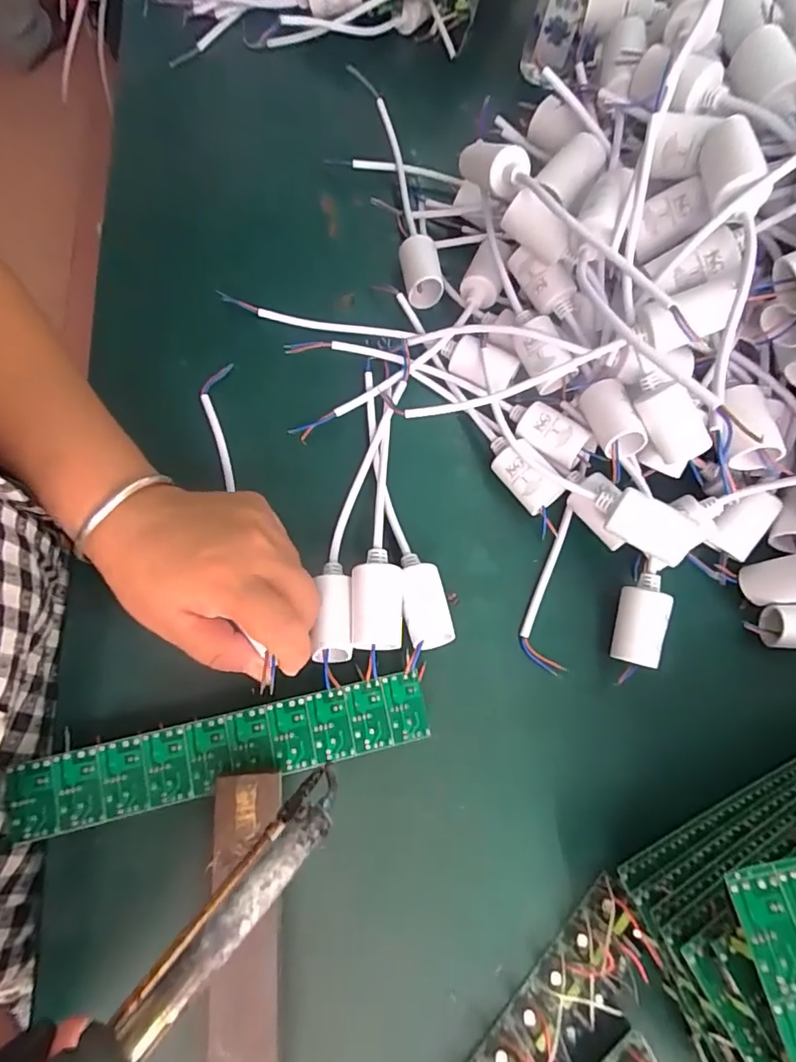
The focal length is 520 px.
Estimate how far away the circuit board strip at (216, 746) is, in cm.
26.6
